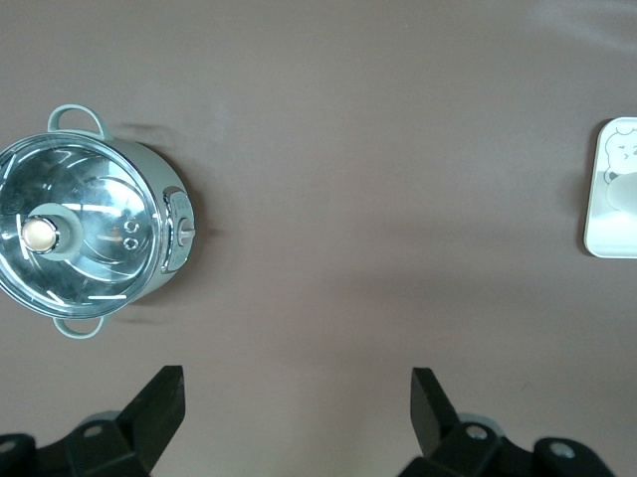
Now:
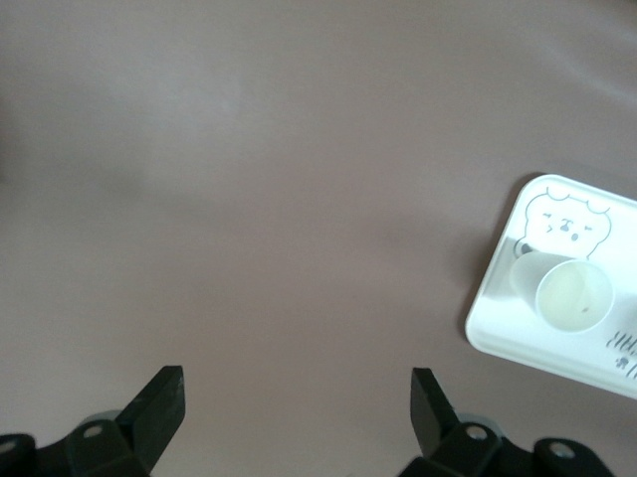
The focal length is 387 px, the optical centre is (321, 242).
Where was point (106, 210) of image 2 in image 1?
[306, 234]
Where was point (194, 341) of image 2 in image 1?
[390, 313]
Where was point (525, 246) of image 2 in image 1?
[611, 174]
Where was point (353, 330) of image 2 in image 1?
[504, 270]
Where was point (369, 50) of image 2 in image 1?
[467, 71]
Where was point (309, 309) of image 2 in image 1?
[468, 264]
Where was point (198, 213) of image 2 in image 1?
[373, 217]
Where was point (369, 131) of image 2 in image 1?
[481, 126]
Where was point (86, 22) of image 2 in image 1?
[268, 108]
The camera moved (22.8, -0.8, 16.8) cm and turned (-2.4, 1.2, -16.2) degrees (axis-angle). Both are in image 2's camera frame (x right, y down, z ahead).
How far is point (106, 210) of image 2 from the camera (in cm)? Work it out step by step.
In image 1: (306, 234)
Lens distortion: small
Without the rotation = (306, 234) rotated by (2.4, -1.2, 16.2) degrees = (303, 213)
Parallax in x = 303 − 106 = 197 px
Pixels from centre = 303 − 321 = -18 px
Depth = (focal length × move right − pixels from centre × move ahead) ÷ parallax = (387 × 22.8 − (-18) × 16.8) ÷ 197 = (8823.6 − (-302.4)) ÷ 197 = 9126 ÷ 197 = 46.3 cm
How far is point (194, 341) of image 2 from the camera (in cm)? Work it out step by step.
In image 1: (390, 313)
Lens distortion: small
Without the rotation = (390, 313) rotated by (2.4, -1.2, 16.2) degrees = (361, 311)
Parallax in x = 361 − 194 = 167 px
Pixels from centre = 361 − 321 = 40 px
Depth = (focal length × move right − pixels from centre × move ahead) ÷ parallax = (387 × 22.8 − 40 × 16.8) ÷ 167 = (8823.6 − 672) ÷ 167 = 8151.6 ÷ 167 = 48.8 cm
